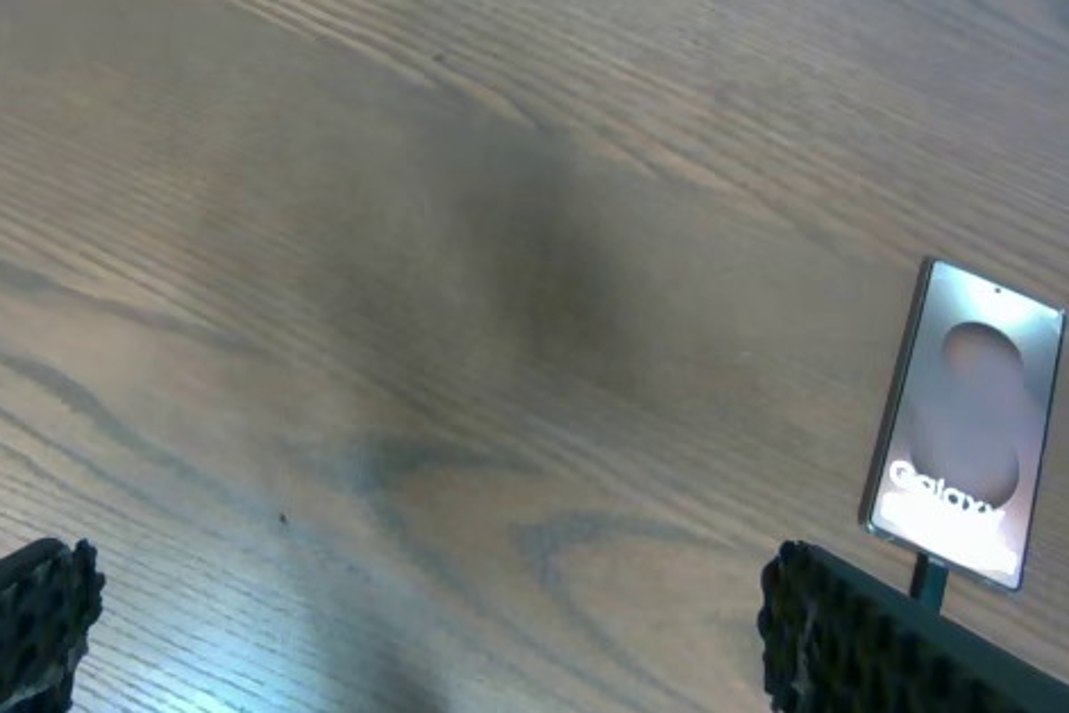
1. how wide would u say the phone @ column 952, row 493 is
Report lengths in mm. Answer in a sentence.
The real-world width of the phone @ column 952, row 493 is close to 86 mm.
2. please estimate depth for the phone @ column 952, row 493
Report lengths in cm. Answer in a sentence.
The distance between the lens and the phone @ column 952, row 493 is 37.2 cm.
